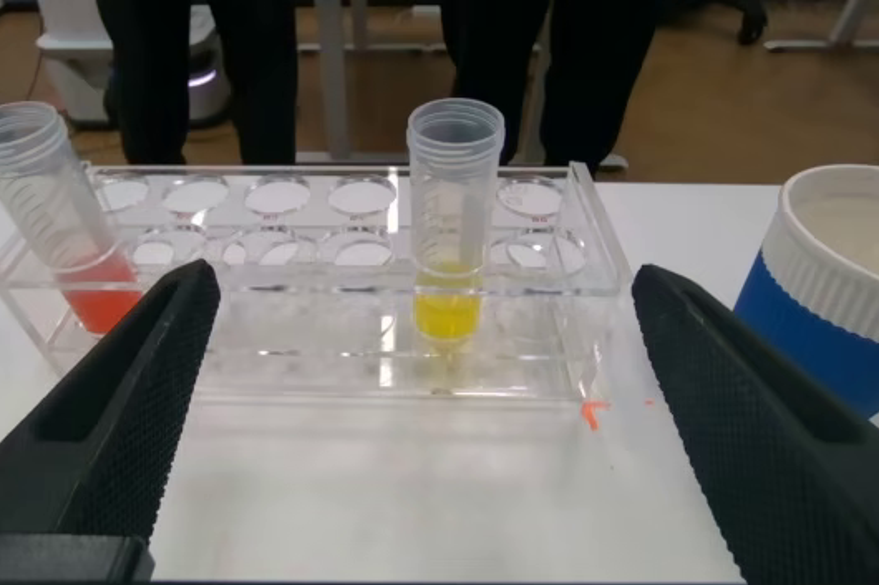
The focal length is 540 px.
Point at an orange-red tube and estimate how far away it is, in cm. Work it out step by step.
Location: (48, 198)
Edge pixels: (23, 235), (92, 187)
Span in the image = √((92 - 23)² + (235 - 187)²) = 84 px
Physical span ≈ 3.0 cm
Distance from the camera = focal length · physical span / span in the image = 540 · 3.0 / 84 = 19.3 cm
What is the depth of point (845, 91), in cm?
202.0
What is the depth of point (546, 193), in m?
0.240
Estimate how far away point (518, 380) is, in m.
0.245
